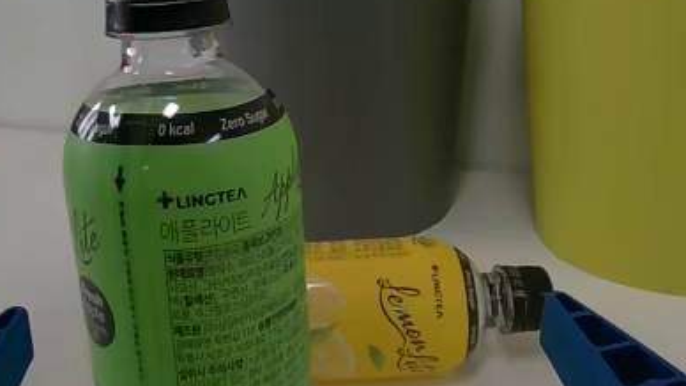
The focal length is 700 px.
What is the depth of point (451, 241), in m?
0.472
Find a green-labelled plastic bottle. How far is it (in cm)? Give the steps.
Location: (195, 331)
Endpoints: (84, 314), (306, 292)
Apparent span = √((306 - 84)² + (314 - 292)²) = 223 px
Actual span ≈ 5.9 cm
Depth = focal length × actual span / apparent span = 700 × 5.9 / 223 = 18.5 cm
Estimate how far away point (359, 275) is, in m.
0.309
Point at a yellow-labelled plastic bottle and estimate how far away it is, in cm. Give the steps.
Location: (396, 308)
Endpoints: (427, 240), (432, 380)
Apparent span = √((432 - 427)² + (380 - 240)²) = 140 px
Actual span ≈ 6.4 cm
Depth = focal length × actual span / apparent span = 700 × 6.4 / 140 = 32.0 cm
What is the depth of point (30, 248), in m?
0.499
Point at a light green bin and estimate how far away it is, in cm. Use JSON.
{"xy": [619, 73], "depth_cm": 36.5}
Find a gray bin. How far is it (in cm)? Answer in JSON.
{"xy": [347, 55], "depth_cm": 42.5}
